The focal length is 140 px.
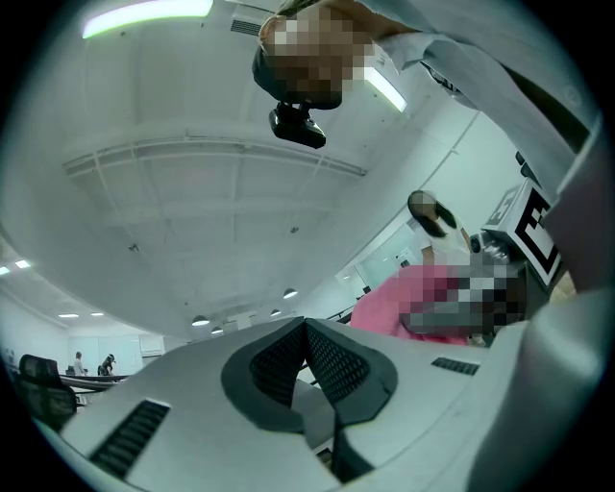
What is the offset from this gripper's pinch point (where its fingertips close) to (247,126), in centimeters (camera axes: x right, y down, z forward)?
(-77.7, -156.3, 134.9)

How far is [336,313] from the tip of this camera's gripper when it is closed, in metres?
5.651

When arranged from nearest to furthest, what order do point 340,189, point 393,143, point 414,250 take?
point 393,143 → point 340,189 → point 414,250

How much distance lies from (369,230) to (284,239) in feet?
7.498

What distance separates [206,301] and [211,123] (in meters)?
5.548

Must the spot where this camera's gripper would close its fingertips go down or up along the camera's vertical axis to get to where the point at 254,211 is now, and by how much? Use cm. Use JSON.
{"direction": "up", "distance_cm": 75.0}

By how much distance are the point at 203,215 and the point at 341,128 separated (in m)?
2.998

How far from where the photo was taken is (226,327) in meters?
5.391

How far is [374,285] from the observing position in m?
5.319

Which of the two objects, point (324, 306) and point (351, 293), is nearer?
point (351, 293)

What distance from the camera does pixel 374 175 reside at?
2.916 meters

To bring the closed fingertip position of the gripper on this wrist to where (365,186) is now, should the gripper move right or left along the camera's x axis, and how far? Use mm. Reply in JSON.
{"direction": "right", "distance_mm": 1339}

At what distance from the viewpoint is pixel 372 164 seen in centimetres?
291.6

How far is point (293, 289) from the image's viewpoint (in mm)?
4866

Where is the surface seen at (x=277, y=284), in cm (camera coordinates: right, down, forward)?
(-128.4, 167.1, 585.7)

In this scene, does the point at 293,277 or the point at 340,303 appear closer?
the point at 340,303

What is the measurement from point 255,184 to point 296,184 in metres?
0.840

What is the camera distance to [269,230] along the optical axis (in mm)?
3564

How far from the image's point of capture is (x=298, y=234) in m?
4.205

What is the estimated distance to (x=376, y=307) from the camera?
0.160 metres

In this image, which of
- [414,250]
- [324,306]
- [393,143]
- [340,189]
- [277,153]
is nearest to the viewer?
[277,153]

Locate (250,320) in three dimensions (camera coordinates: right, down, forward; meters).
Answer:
(-2.573, 3.377, 5.800)

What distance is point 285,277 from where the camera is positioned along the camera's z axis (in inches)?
225.78

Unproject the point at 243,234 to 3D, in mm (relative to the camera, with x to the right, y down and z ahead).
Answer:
(-1537, -239, 3289)

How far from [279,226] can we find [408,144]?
11.256 feet

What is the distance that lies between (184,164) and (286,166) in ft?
5.493

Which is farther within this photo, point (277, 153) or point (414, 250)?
point (414, 250)
